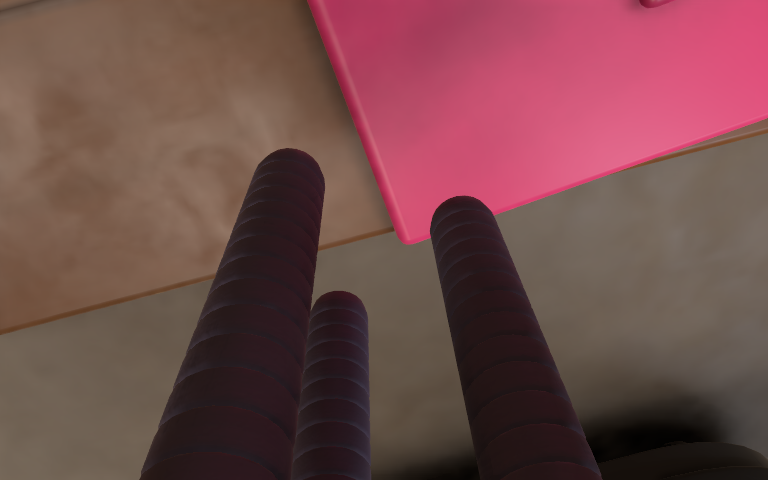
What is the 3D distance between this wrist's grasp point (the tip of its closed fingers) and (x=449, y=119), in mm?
72

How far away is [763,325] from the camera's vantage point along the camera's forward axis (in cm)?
38.5

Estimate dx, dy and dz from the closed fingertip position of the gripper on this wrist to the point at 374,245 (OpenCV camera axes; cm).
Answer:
(0.0, 0.6, 15.6)

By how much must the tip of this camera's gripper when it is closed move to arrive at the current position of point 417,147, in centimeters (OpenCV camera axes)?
(1.8, -3.3, 5.5)

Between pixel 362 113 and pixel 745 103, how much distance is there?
0.503 feet

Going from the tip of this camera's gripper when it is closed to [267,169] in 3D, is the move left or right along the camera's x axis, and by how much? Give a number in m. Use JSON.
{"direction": "left", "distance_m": 0.020}

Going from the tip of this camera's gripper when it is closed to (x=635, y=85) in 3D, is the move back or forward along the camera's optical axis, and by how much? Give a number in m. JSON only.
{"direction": "forward", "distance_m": 0.053}

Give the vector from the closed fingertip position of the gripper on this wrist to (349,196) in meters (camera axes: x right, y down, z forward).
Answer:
(-0.009, -0.016, 0.074)

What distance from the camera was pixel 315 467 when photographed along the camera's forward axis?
3.97 inches

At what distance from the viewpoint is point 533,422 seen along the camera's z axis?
0.244ft

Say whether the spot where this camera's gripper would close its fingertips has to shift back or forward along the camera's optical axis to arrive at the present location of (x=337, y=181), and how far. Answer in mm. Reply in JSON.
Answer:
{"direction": "forward", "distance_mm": 70}

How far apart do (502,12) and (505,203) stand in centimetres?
7.5

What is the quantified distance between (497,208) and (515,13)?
0.076 meters

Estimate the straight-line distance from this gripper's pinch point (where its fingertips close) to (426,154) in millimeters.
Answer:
68

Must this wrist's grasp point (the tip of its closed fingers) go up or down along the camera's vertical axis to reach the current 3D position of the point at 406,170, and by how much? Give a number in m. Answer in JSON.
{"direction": "up", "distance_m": 0.024}

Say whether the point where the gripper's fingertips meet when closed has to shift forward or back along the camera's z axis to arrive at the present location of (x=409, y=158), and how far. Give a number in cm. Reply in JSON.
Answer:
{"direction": "forward", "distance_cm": 5.7}

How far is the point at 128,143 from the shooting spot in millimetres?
190

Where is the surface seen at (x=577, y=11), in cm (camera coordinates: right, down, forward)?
(6.6, -7.8, 17.6)

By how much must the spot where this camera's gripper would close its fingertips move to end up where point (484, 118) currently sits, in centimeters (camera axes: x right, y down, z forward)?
(4.3, -4.3, 5.2)

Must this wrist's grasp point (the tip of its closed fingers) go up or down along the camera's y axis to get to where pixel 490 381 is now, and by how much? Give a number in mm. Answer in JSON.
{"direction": "down", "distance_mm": 25}
